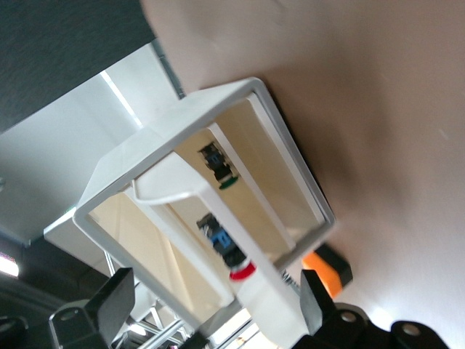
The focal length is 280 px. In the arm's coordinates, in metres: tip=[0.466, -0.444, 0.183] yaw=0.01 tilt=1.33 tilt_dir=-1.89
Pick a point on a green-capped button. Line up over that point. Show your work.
Green-capped button: pixel (227, 184)
Spot straight below the gripper: (430, 108)
Error right in the picture ≈ -0.117 m
Error up in the picture ≈ -0.279 m
Picture right, in the arm's axes = (cos(yaw), sin(yaw)) = (cos(0.01), sin(0.01)) = (1.000, 0.010)
Picture up, in the arm's axes = (-sin(yaw), cos(yaw)) = (-0.010, 1.000)
Move = error right × picture right + error up × picture up = -0.117 × (1.000, 0.010) + (-0.279) × (-0.010, 1.000) = (-0.114, -0.280) m
Target = tip + move = (0.466, -0.444) + (-0.114, -0.280) = (0.352, -0.724) m
Length of the move = √((-0.114)² + (-0.280)²) = 0.302 m
Lined up before moving (within 0.02 m)? 0.302 ≥ 0.02, so no
